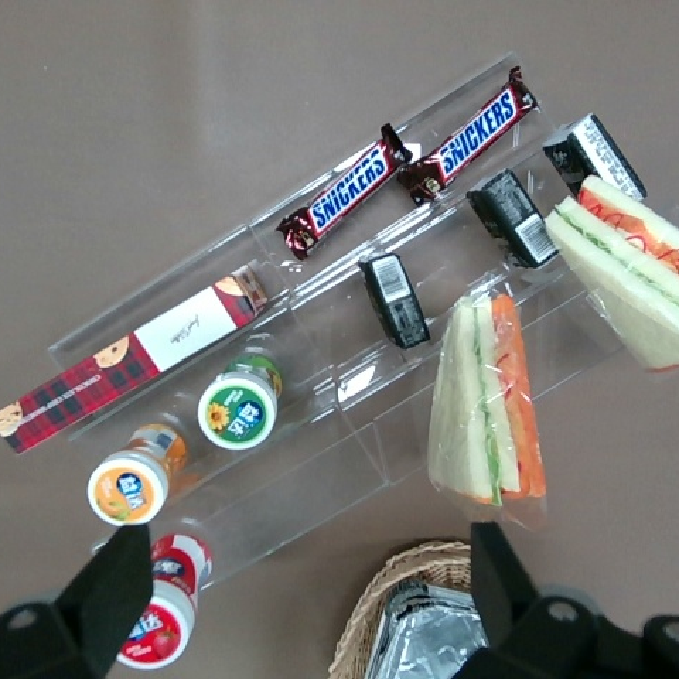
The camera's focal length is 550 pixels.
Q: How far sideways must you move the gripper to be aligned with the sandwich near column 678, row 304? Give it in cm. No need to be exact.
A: That's 20 cm right.
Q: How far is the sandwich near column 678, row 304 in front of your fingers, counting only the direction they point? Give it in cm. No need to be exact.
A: 17 cm along the approach axis.
